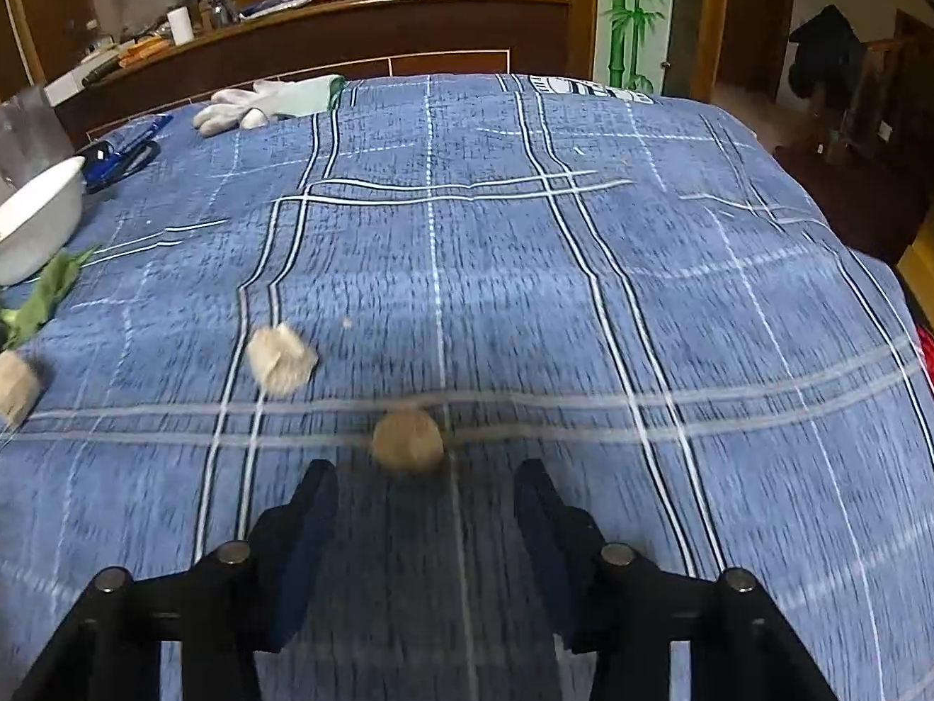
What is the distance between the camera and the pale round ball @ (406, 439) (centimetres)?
Looks like 13.2 centimetres.

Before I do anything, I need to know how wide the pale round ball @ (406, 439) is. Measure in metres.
It's about 0.022 metres across.

